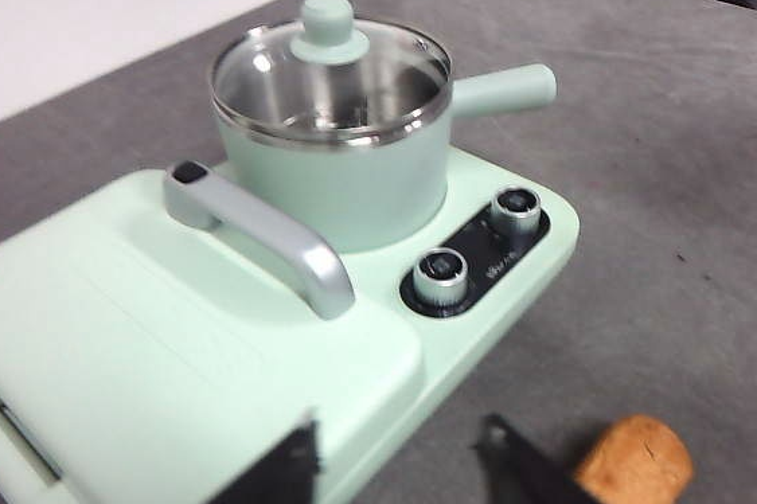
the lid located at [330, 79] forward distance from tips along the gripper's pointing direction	29.9 centimeters
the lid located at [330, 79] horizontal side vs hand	left
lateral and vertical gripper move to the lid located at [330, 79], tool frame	left 4.6 centimeters / up 6.0 centimeters
